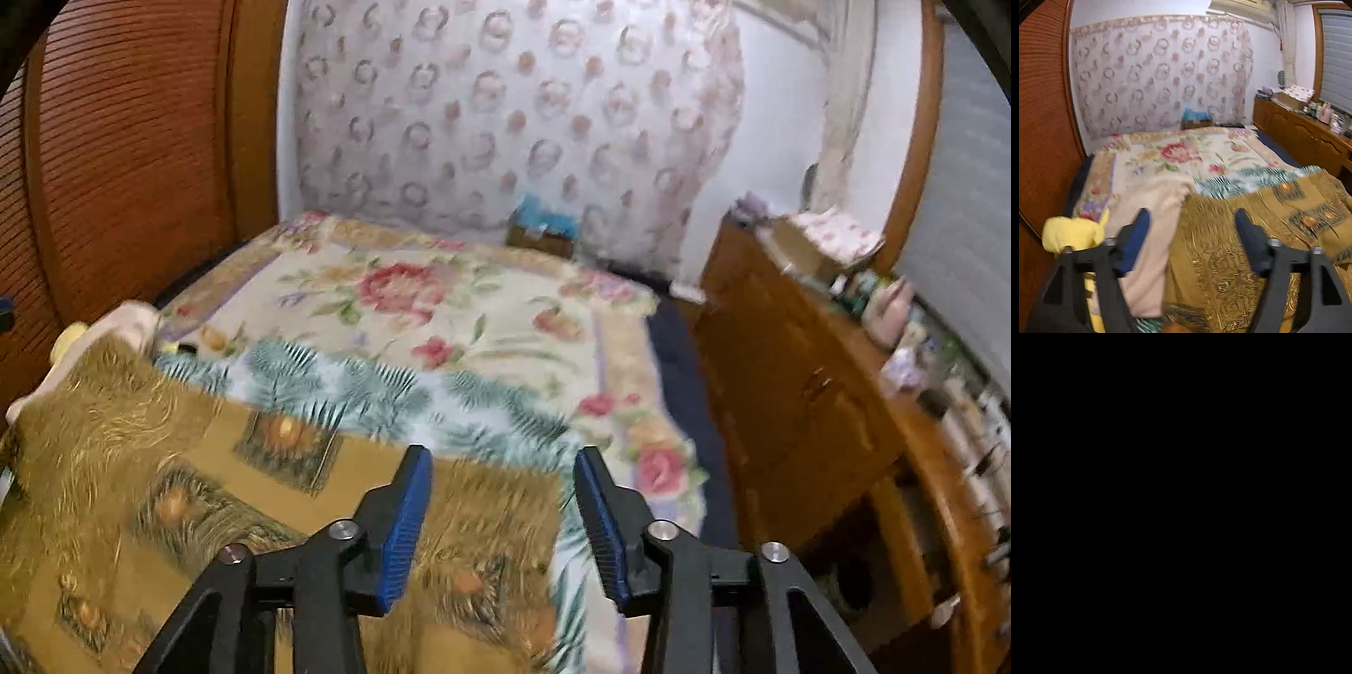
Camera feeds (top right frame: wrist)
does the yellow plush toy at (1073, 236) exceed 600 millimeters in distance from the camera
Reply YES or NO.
NO
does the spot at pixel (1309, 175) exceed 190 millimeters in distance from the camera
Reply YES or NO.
YES
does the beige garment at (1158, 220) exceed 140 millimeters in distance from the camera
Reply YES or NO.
YES
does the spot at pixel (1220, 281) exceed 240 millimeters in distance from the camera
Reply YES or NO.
NO
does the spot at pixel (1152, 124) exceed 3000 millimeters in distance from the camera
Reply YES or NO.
NO
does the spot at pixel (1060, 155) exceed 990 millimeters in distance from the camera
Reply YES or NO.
NO
